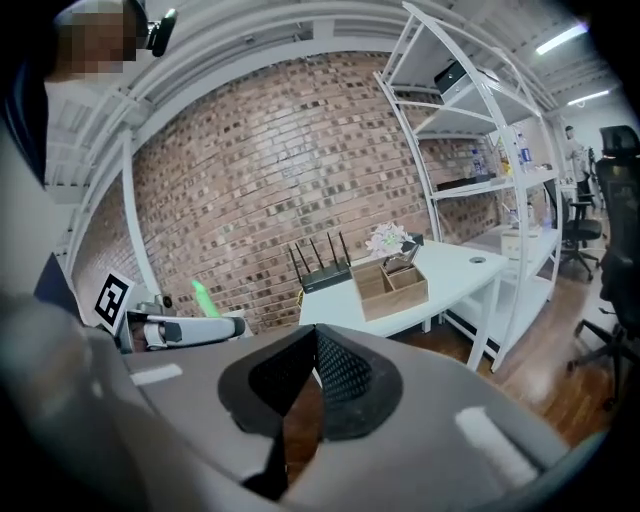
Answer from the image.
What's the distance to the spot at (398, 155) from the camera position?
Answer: 78.9 centimeters.
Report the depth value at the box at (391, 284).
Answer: 38.6 centimeters.
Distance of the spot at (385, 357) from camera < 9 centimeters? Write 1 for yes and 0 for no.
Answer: 1
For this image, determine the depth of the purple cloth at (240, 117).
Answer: I can't answer that: there isn't a purple cloth in the photo.
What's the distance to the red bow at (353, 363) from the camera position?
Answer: I can't spot any red bow.
